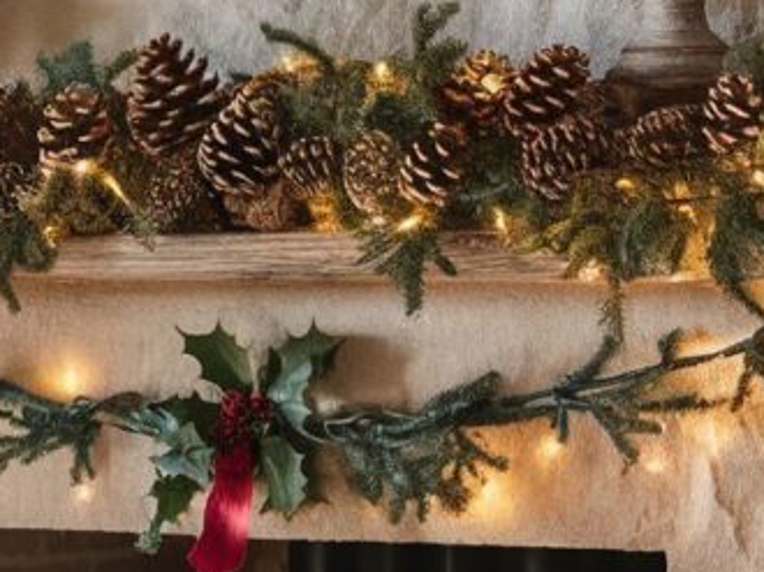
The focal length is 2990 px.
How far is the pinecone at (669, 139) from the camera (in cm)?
374.2
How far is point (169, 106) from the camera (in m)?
4.051
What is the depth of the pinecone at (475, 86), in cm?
386.7
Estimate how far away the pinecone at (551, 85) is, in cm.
380.3
